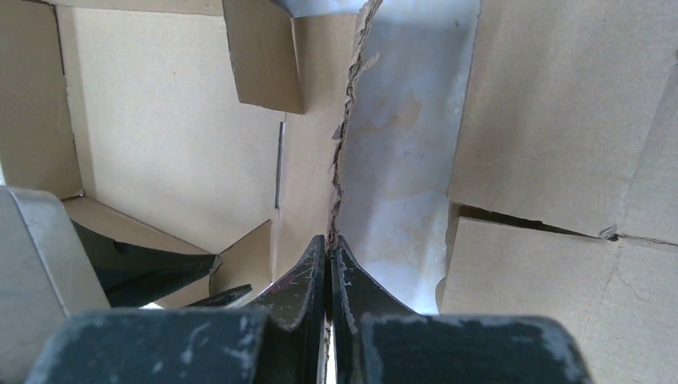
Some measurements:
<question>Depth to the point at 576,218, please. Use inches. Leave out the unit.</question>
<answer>4.9</answer>
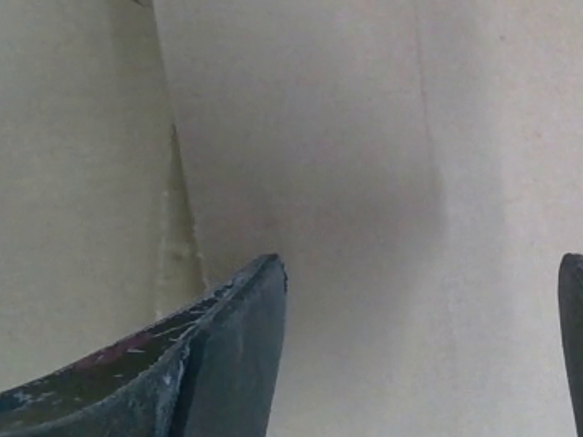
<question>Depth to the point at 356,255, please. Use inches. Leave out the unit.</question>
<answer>7.0</answer>
